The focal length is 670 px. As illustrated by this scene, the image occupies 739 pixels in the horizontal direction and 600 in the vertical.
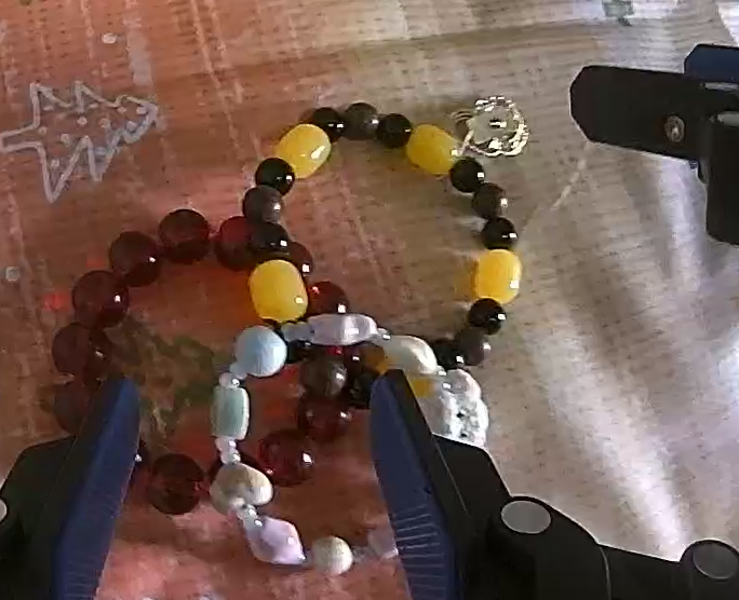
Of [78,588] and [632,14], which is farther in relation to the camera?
[632,14]

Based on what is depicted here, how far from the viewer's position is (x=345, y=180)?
173mm

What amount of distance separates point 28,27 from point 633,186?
0.19m

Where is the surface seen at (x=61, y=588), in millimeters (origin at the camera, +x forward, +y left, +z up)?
(68, 35, -36)

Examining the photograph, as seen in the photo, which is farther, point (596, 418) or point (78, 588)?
point (596, 418)

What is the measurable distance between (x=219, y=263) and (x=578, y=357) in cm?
10.0

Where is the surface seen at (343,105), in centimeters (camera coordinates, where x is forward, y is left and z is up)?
(17.8, 0.7, 5.4)

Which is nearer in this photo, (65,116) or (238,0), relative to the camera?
(65,116)

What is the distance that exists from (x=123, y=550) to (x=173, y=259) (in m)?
0.07

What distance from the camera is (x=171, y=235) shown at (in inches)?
5.93

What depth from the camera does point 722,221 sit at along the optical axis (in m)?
0.09

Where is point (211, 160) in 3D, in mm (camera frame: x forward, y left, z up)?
(163, 40, 36)

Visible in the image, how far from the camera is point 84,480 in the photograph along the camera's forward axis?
84mm

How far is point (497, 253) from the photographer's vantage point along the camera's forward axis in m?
0.17

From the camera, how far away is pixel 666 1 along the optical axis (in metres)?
0.23

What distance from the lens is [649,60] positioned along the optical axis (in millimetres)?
217

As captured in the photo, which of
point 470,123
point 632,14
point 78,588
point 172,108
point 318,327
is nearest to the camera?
point 78,588

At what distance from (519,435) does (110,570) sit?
0.339 feet

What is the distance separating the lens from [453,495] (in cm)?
8.9

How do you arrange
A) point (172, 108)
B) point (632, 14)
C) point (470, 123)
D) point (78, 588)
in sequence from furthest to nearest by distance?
point (632, 14), point (470, 123), point (172, 108), point (78, 588)

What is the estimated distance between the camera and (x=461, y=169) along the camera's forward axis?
17.9cm

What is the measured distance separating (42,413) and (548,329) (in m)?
0.13
